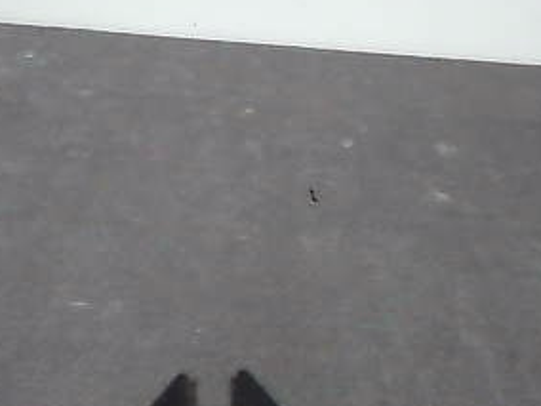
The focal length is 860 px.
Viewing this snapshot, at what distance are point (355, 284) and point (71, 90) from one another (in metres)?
0.290

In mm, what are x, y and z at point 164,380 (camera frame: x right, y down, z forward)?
(-42, 71, 344)

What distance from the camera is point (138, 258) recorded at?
423 mm

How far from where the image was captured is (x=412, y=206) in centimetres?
50.2

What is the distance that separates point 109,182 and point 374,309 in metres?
0.176

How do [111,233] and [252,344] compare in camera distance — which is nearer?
[252,344]

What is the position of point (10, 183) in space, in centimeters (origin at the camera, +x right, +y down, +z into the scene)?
(-14.6, -1.1, 47.8)

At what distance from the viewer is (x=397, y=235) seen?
0.473 m

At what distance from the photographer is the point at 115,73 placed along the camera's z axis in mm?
652

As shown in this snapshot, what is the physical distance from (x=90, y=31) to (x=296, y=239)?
367 mm

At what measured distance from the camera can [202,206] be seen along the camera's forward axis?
0.476m

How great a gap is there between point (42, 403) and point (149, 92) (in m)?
0.336

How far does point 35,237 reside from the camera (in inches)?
16.96

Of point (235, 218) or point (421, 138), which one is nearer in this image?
point (235, 218)

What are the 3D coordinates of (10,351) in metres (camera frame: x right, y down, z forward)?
(-0.106, 0.061, 0.349)

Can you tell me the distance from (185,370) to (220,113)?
0.927ft

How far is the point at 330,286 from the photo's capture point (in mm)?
419

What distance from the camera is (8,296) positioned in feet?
1.257

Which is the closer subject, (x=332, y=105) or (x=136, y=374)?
(x=136, y=374)

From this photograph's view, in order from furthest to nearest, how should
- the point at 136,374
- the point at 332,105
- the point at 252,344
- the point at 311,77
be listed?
1. the point at 311,77
2. the point at 332,105
3. the point at 252,344
4. the point at 136,374

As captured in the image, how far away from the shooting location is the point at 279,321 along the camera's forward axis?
0.390 m

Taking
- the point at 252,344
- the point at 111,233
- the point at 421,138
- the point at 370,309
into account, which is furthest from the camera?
the point at 421,138

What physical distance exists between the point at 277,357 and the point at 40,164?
212 millimetres
